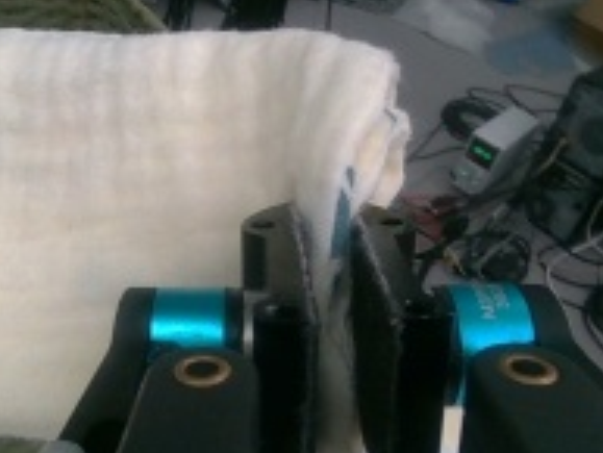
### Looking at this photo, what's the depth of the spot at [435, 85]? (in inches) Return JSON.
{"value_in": 82.6}

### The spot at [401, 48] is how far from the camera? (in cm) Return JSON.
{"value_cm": 223.6}

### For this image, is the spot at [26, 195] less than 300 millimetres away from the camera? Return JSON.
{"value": true}

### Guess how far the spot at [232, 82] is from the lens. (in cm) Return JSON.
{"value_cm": 13.8}

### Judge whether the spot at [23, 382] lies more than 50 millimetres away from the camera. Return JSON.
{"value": true}

